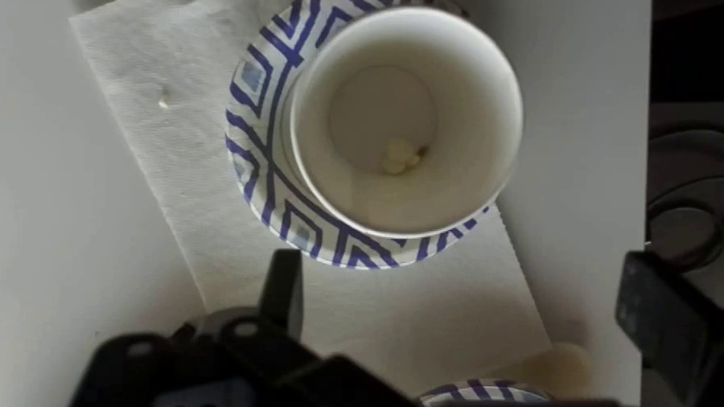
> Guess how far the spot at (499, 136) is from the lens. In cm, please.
24.1
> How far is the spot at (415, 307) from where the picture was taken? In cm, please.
34.8
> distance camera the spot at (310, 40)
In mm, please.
292
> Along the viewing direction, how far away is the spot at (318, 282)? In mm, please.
344
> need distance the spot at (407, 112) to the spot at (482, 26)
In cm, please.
6.3
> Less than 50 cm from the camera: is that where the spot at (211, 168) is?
Yes
